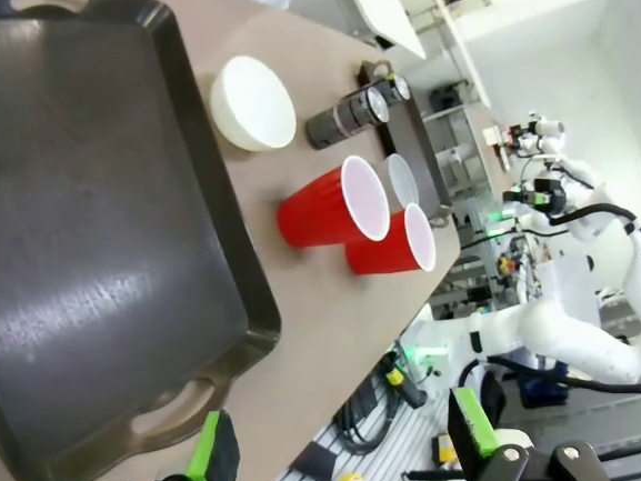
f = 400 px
camera depth of point (x=598, y=74): 337.0 centimetres.
point (x=570, y=10) camera range: 290.2 centimetres.
point (x=332, y=240) vs point (x=43, y=262) nearer camera: Point (x=43, y=262).
3D distance between point (x=640, y=447) and point (x=598, y=74): 437.7 centimetres.
point (x=292, y=338) distance from lens: 44.1 centimetres.
measured depth of point (x=144, y=146): 33.5 centimetres.
viewer distance to point (x=640, y=447): 46.0 centimetres.
